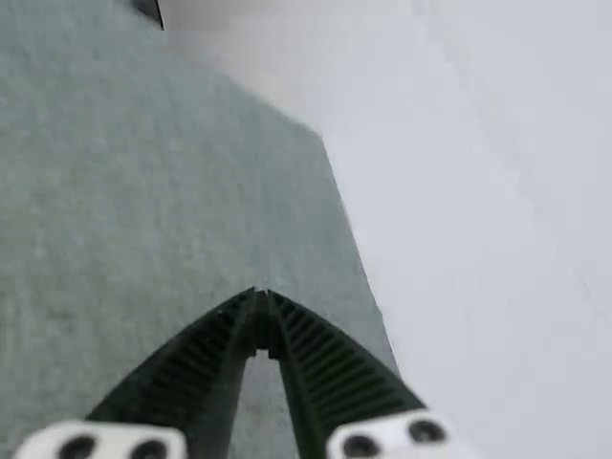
Can you measure the pale floor at <478, 191> to the surface at <586, 238>?
A. 13.7 inches
B. 2.3 inches
C. 7.5 inches
D. 4.1 inches
=> D. 4.1 inches
Can you measure the surface at <244, 251> to the surface at <329, 38>?
A. 7.7 inches
B. 14.7 inches
=> B. 14.7 inches
Can you measure the surface at <351, 382> to the surface at <375, 141>?
A. 57.5 inches
B. 18.4 inches
C. 32.5 inches
D. 101.5 inches
=> B. 18.4 inches
Can you measure the surface at <545, 226> to the surface at <576, 251>?
A. 0.6 inches
B. 1.3 inches
C. 1.9 inches
D. 0.9 inches
=> B. 1.3 inches
Verify: the pale floor at <478, 191> has smaller depth from the camera than the surface at <375, 141>.
A. No
B. Yes
=> B. Yes
Estimate the distance from the camera to the surface at <244, 251>.
A. 25.5 inches
B. 14.7 inches
C. 77.3 inches
D. 44.4 inches
=> B. 14.7 inches
